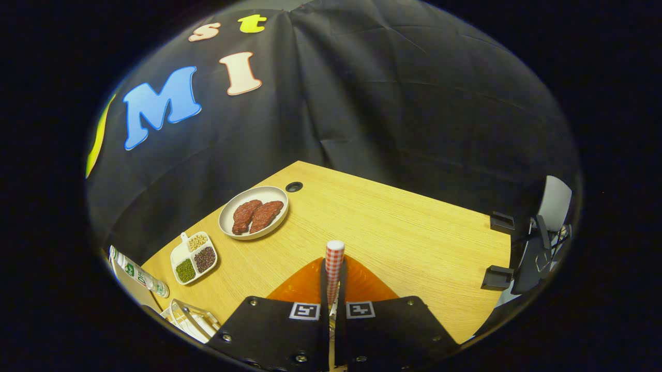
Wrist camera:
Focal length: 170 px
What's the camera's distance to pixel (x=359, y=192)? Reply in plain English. About 16.8 in from the camera.
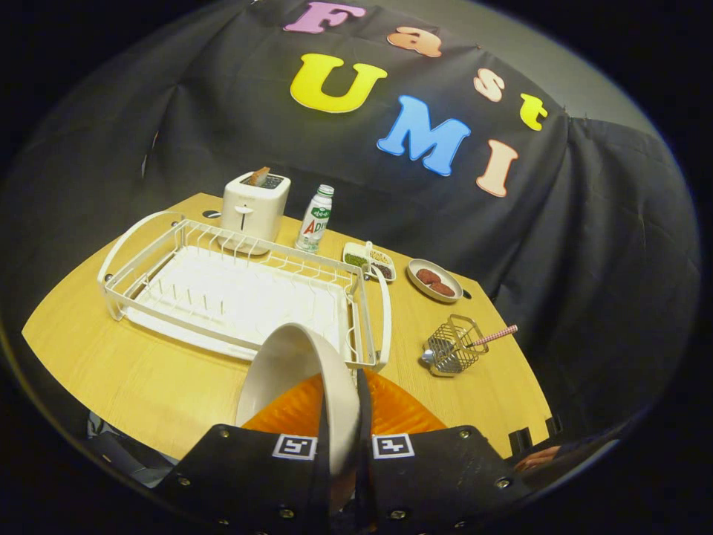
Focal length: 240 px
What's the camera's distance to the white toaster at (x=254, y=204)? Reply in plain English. About 17.0 in from the camera.
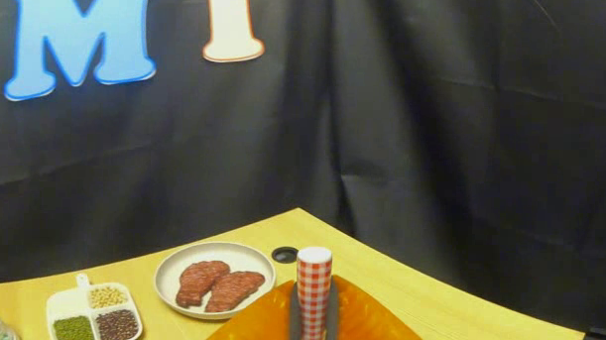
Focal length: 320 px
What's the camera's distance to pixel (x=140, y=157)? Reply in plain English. About 25.7 in from the camera.
